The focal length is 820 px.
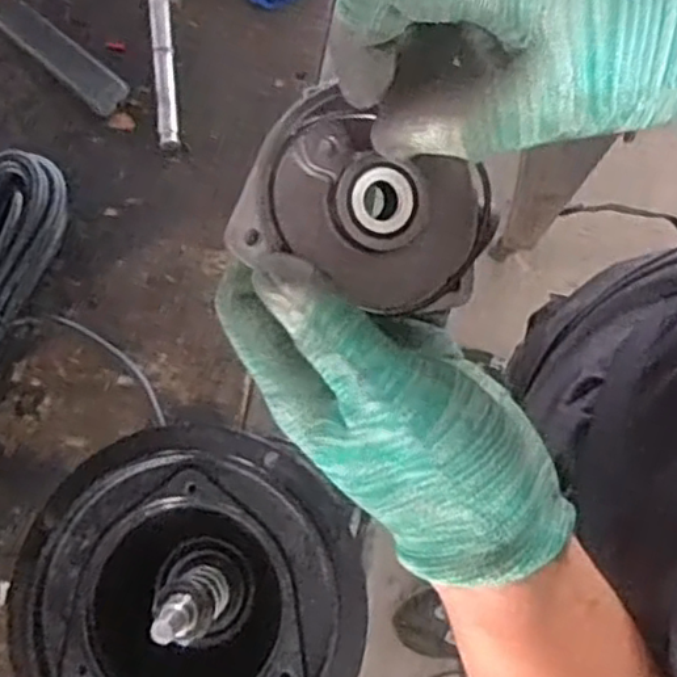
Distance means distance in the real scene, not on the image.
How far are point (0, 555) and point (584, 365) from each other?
440 mm

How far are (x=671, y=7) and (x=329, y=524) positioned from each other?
230 millimetres

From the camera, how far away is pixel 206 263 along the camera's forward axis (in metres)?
0.639

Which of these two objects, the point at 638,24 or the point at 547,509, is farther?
the point at 547,509

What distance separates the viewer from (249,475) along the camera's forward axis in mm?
352

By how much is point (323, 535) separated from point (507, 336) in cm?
114.1

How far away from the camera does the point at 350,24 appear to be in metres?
0.238

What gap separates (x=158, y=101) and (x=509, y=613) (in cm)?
51.0

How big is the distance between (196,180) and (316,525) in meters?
0.383

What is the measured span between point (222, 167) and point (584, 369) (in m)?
0.352

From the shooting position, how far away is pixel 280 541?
0.349 metres

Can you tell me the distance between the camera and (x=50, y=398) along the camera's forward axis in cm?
62.9

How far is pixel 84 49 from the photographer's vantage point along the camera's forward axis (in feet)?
2.185

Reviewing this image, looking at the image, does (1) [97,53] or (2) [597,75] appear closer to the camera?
(2) [597,75]

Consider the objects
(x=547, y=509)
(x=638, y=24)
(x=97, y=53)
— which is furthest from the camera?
(x=97, y=53)

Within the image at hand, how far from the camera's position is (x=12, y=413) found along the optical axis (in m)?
0.628

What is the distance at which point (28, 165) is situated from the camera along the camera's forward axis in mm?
613

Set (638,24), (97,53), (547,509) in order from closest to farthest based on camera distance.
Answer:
(638,24), (547,509), (97,53)

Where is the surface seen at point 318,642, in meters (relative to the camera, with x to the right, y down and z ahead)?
(-0.008, 0.120, 0.346)

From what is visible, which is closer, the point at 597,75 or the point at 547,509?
the point at 597,75

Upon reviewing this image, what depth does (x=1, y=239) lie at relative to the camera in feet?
1.986

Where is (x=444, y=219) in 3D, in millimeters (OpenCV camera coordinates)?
(41, -47, 315)

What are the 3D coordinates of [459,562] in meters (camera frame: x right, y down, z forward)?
(0.040, 0.073, 0.282)
